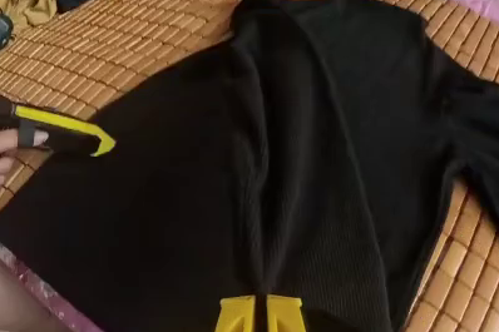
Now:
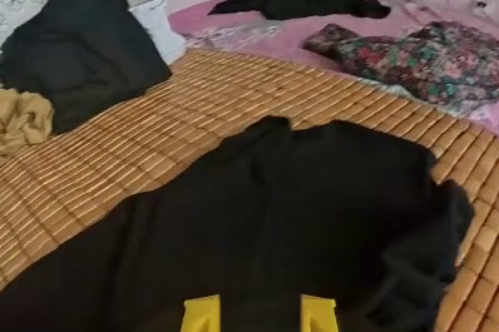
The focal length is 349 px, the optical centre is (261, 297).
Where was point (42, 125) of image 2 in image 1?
[46, 7]
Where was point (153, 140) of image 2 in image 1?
[176, 5]
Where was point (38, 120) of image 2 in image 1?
[41, 3]
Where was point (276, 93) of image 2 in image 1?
out of view
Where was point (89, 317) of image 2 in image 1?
[175, 132]
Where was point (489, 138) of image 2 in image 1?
[464, 11]
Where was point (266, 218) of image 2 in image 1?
[304, 56]
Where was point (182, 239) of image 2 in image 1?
[241, 72]
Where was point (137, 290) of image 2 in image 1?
[214, 108]
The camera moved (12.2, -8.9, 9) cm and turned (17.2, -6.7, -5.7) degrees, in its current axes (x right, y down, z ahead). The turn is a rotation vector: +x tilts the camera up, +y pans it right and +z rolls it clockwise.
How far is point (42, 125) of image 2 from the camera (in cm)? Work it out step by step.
In image 1: (46, 7)
Lens distortion: too large to triangulate
Depth by eye ≈ 53.8 cm
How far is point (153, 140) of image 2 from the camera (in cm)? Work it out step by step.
In image 1: (176, 5)
Lens distortion: too large to triangulate
Depth by eye ≈ 47.7 cm
